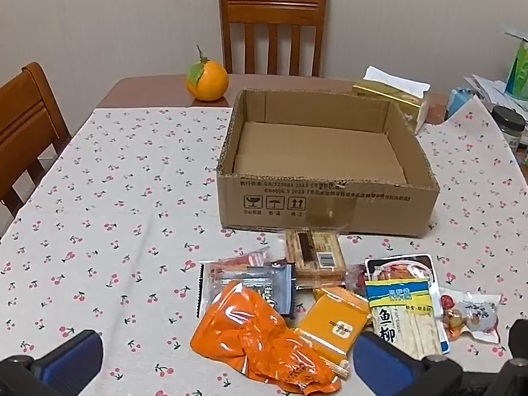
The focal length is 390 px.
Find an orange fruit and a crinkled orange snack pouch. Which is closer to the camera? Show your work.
Orange fruit: pixel (206, 80), depth ≈ 66.9 cm
Crinkled orange snack pouch: pixel (240, 330), depth ≈ 32.7 cm
Depths: 32.7 < 66.9
Closer: crinkled orange snack pouch
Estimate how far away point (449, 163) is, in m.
0.557
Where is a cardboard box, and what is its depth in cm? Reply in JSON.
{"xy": [303, 160], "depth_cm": 53.8}
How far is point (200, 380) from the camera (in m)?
0.328
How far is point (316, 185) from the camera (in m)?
0.399
